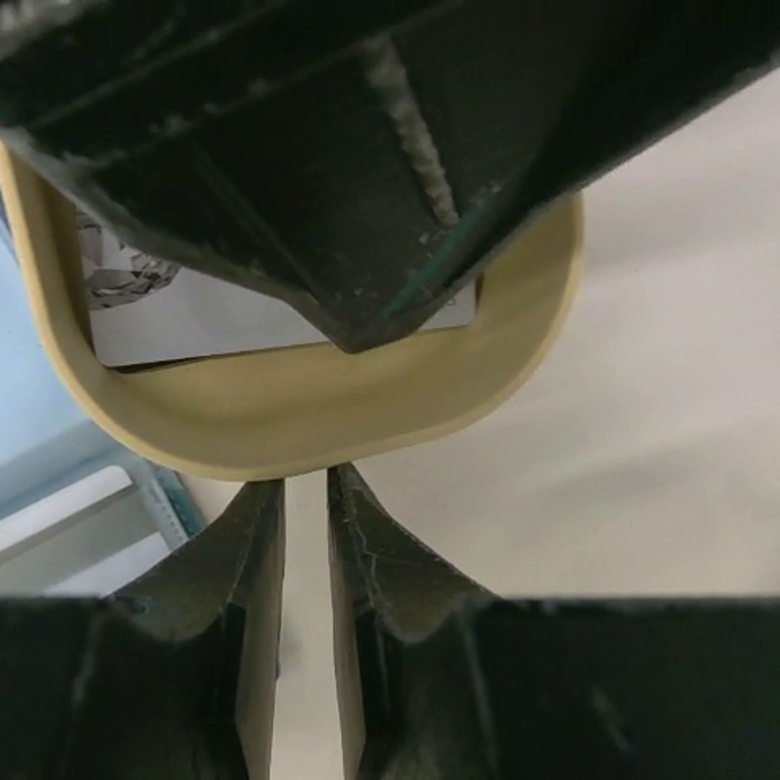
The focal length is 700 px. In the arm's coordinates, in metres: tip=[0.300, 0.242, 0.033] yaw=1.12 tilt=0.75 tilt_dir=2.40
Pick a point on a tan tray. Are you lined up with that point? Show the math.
Tan tray: pixel (278, 413)
Where the gripper would land if lowered straight down: (284, 449)
Error right in the picture ≈ -0.005 m
Error up in the picture ≈ 0.012 m
Picture right, in the arm's axes = (cos(yaw), sin(yaw)) = (cos(1.12), sin(1.12)) = (0.436, 0.900)
Picture up, in the arm's axes = (-sin(yaw), cos(yaw)) = (-0.900, 0.436)
Move = error right × picture right + error up × picture up = -0.005 × (0.436, 0.900) + 0.012 × (-0.900, 0.436) = (-0.013, 0.001) m
Target = tip + move = (0.300, 0.242) + (-0.013, 0.001) = (0.287, 0.243) m
Distance to move = √((-0.013)² + 0.001²) = 0.013 m
Lined up (within 0.02 m)? 0.013 < 0.02, so yes
